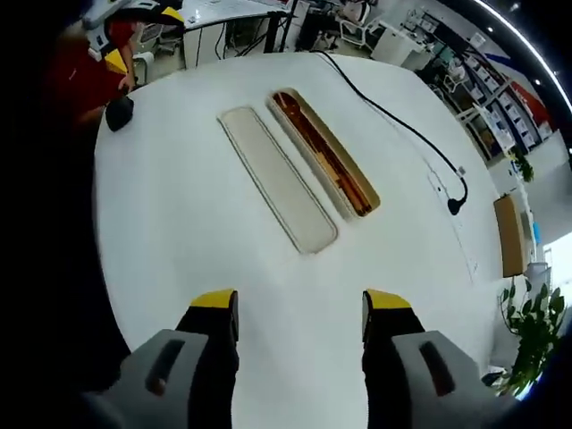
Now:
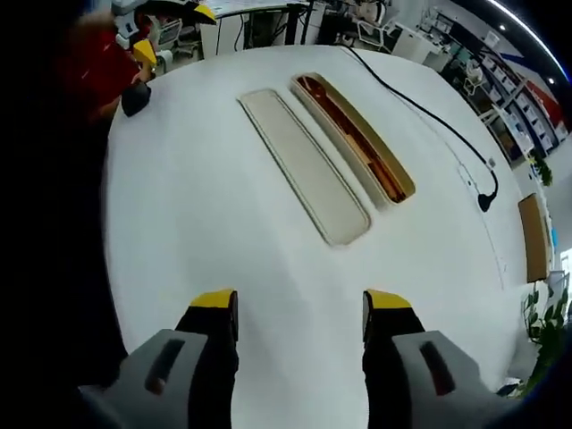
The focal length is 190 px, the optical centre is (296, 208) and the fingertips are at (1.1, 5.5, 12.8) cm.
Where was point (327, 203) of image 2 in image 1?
[299, 217]
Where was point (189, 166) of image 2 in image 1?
[175, 185]
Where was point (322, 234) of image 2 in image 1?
[294, 244]
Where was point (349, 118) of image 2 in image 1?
[321, 135]
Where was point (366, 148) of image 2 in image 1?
[336, 165]
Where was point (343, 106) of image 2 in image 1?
[316, 123]
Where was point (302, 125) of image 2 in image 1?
[277, 143]
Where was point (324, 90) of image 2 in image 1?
[299, 107]
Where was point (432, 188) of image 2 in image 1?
[398, 197]
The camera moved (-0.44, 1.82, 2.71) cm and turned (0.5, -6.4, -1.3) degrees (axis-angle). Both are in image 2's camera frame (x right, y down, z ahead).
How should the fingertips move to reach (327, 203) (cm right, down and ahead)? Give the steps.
Match in image 1: (299, 217)
Lens distortion: small
Corrected for the turn = (299, 217) rotated by (-0.5, 6.4, 1.3) degrees = (320, 219)
Shift in y = 219 − 203 = 16 px
Pixels from centre = 219 − 208 = 11 px
Depth = (focal length × move down − pixels from centre × move ahead) ÷ shift = (190 × 1.82 − 11 × 2.71) ÷ 16 = (345.8 − 29.81) ÷ 16 = 315.99 ÷ 16 = 19.7 cm
Right of the camera = (x − centre x) × depth ÷ focal length = (327 − 296) × 19.7 ÷ 190 = 3.2 cm
Down from the camera = (y − centre y) × depth ÷ focal length = (203 − 208) × 19.7 ÷ 190 = -0.5 cm
From the fingertips = (right, down, depth) − fingertips = (3.2, -0.5, 19.7) − (1.1, 5.5, 12.8) = (2.1, -6.0, 6.9) cm
Is that point where the fingertips would close? no
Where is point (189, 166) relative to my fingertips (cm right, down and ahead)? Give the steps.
Match in image 1: (175, 185)
Lens distortion: too large to triangulate
Depth by eye ≈ 18.6 cm
Right of the camera ≈ -12.0 cm
Down from the camera ≈ -4.7 cm
From the fingertips = (right, down, depth) − fingertips = (-12.0, -4.7, 18.6) − (1.1, 5.5, 12.8) = (-13.1, -10.2, 5.8) cm
Is that point where the fingertips would close? no
